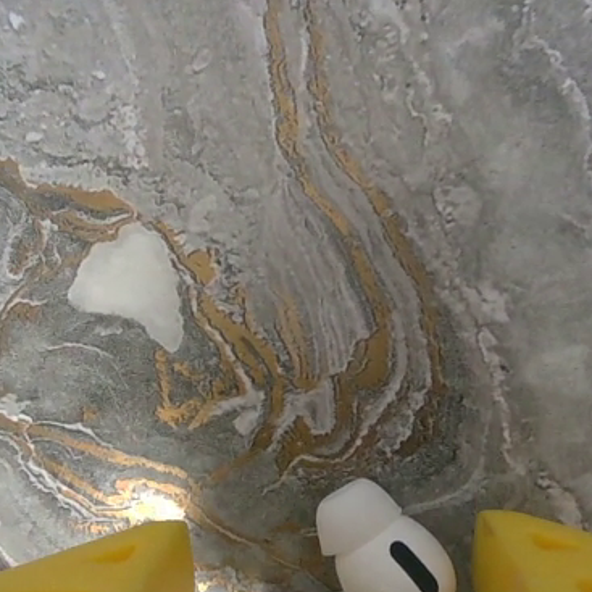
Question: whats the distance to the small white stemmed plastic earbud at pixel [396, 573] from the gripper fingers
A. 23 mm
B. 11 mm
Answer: B.

